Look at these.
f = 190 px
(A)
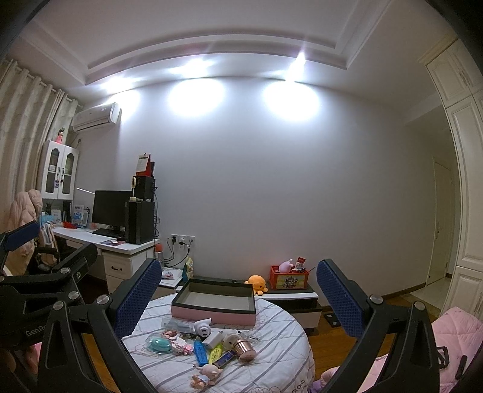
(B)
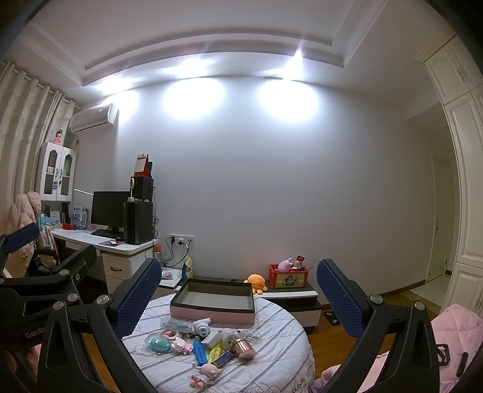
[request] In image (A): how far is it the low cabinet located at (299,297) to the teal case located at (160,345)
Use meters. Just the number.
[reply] 1.25
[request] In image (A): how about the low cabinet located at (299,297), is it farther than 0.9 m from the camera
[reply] yep
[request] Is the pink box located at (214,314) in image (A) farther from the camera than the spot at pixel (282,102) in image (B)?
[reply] nope
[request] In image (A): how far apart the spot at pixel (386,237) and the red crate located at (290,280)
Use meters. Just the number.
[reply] 1.36
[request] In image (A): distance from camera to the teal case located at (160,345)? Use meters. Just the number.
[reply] 0.34
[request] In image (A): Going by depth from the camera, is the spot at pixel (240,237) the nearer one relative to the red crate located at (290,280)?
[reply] nope
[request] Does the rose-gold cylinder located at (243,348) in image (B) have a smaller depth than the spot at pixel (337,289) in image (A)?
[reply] nope
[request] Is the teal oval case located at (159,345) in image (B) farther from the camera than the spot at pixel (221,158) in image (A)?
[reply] nope
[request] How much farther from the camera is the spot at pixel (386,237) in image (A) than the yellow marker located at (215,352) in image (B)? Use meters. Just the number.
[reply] 1.32
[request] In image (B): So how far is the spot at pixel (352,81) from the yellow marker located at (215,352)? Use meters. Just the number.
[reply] 2.59
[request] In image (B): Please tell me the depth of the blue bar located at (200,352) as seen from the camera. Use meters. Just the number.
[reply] 0.35
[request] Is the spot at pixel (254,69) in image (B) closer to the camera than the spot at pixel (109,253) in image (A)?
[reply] nope
